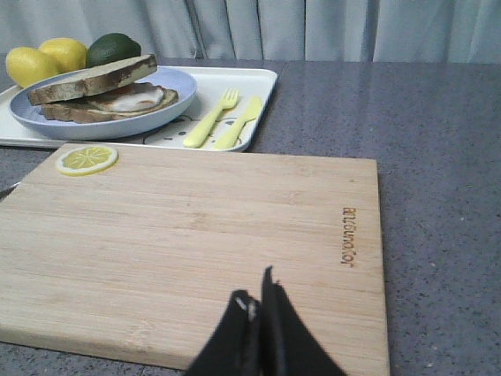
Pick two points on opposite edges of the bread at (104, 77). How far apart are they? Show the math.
Physical size ≈ 15.8 cm
Edge pixels: (30, 99), (156, 63)
Size in the image = √((156 − 30)² + (99 − 63)²) = 131 px
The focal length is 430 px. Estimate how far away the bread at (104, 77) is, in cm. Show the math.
Depth = focal length × physical size ÷ size in the image = 430 × 15.8 ÷ 131 = 51.9 cm
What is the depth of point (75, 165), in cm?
42.5
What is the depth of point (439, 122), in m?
0.52
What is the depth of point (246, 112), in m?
0.55
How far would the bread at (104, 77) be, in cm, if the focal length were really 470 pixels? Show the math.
Depth = focal length × physical size ÷ size in the image = 470 × 15.8 ÷ 131 = 56.7 cm
